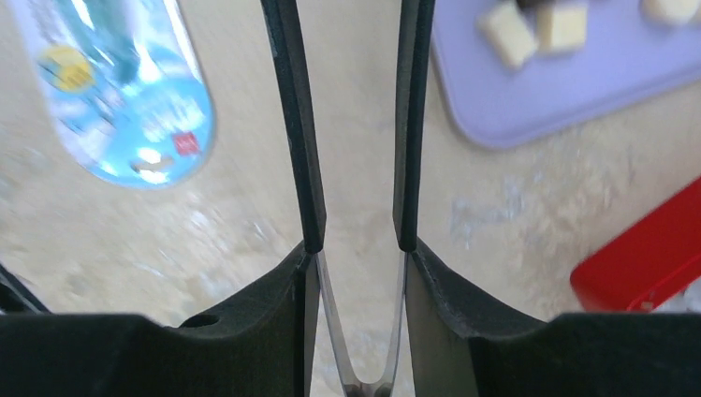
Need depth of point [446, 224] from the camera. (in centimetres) Close to 27.1cm.
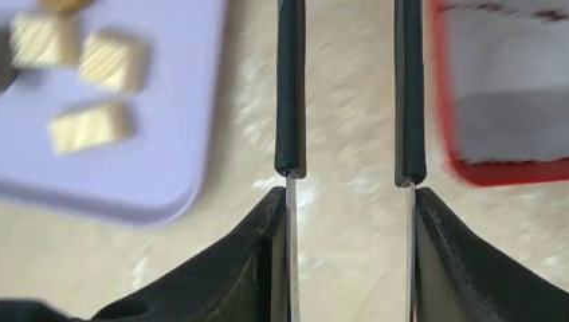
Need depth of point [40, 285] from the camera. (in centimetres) Close to 34.8cm.
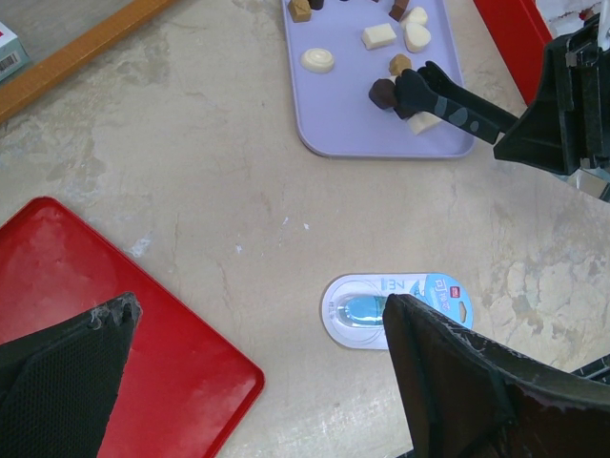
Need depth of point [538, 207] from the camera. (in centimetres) Close to 50.7cm.
